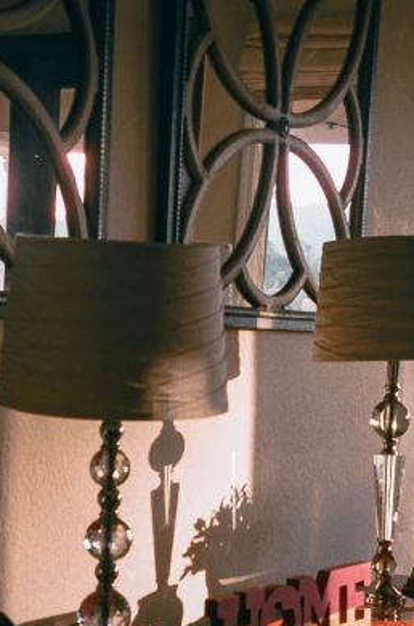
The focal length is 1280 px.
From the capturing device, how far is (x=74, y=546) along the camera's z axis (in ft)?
6.73

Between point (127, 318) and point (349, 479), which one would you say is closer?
point (127, 318)

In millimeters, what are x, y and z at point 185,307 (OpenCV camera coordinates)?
(-27, -7, 1621)

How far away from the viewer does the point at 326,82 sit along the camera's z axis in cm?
262

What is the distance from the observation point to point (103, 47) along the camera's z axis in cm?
204

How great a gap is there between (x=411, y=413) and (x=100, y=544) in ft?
4.56

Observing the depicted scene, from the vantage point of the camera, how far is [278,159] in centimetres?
249

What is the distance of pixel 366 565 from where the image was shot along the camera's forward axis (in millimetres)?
2220

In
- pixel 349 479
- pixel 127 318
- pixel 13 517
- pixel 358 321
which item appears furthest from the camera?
pixel 349 479

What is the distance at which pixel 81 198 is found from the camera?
6.58 ft

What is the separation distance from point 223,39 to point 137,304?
90 cm

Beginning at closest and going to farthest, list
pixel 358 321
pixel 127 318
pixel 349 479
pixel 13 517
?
pixel 127 318
pixel 13 517
pixel 358 321
pixel 349 479

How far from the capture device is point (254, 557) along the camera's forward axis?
8.16 feet

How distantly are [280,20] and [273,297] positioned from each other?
0.53m

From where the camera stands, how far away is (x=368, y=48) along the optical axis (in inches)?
108

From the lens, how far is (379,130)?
2.85 m

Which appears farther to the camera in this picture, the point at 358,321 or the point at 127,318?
the point at 358,321

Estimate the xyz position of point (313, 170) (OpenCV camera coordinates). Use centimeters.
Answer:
(21, -28, 259)

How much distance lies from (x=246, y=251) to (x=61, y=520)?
652 millimetres

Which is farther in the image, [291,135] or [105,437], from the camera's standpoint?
[291,135]

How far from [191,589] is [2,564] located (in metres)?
0.50

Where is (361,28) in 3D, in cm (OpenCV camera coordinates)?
(33, -60, 273)

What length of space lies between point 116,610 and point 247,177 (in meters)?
0.94
